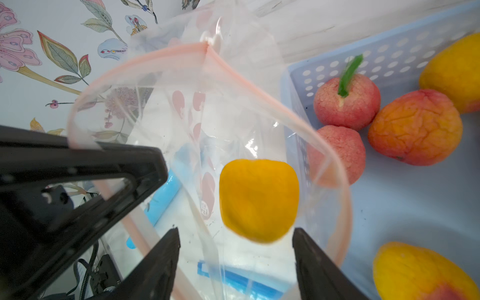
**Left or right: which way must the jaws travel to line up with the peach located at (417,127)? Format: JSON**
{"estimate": "right"}

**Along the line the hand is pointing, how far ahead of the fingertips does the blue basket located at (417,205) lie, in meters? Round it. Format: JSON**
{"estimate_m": 0.07}

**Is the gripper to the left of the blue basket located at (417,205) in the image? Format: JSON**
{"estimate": true}

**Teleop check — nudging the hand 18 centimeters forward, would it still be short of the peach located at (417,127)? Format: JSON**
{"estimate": false}

